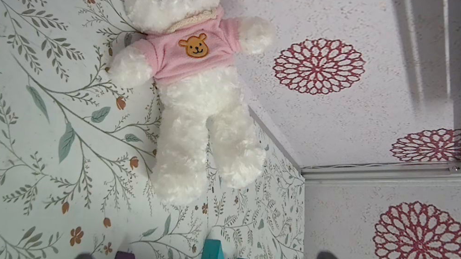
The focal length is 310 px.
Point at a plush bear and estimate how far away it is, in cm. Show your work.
Location: (186, 51)
Edge pixels: (109, 73), (239, 82)
Apparent size = sqrt((239 - 109)**2 + (82 - 73)**2) = 130 px
Physical size ~ 17.6 cm
Depth = focal length * physical size / apparent size = 310 * 17.6 / 130 = 42.0 cm
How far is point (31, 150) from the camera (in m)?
0.293
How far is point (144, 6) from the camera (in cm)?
38.7
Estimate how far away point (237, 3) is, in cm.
51.0
